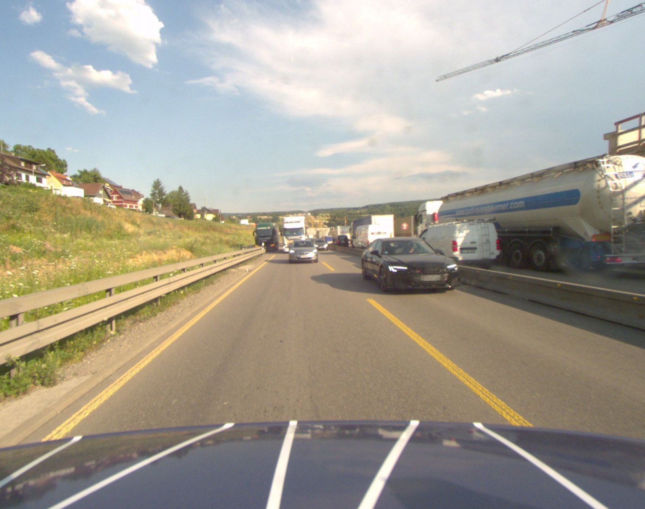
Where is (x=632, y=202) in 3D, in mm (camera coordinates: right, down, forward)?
(8565, -1477, 10723)

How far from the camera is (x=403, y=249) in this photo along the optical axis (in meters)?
12.3

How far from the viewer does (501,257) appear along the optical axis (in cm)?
1337

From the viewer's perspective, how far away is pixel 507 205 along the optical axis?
15460 mm

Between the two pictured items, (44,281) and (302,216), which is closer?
(44,281)

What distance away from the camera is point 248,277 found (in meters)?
14.9

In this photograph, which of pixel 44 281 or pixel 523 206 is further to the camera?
pixel 523 206

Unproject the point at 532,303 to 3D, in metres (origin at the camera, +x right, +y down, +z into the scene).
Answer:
(4.36, 1.01, 7.98)

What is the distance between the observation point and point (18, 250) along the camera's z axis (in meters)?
14.7

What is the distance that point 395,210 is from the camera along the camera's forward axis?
1620 inches

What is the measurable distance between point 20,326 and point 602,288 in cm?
1288

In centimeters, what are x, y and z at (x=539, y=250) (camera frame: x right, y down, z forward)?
(787, -17, 1387)

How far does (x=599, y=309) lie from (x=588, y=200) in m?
6.57

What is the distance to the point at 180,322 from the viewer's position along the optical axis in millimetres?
6882

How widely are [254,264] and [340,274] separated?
8.36 m

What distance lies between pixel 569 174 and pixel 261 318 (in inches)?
459

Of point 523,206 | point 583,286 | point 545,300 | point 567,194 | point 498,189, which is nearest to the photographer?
point 545,300

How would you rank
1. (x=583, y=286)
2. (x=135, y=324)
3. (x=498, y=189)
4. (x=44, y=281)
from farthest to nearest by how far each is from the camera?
(x=498, y=189)
(x=583, y=286)
(x=44, y=281)
(x=135, y=324)

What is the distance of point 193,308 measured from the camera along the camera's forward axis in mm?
8580

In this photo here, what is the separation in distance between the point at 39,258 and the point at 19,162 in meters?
72.3

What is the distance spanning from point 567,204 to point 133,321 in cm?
1313

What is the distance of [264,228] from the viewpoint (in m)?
46.2

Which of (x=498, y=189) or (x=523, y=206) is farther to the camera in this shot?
(x=498, y=189)
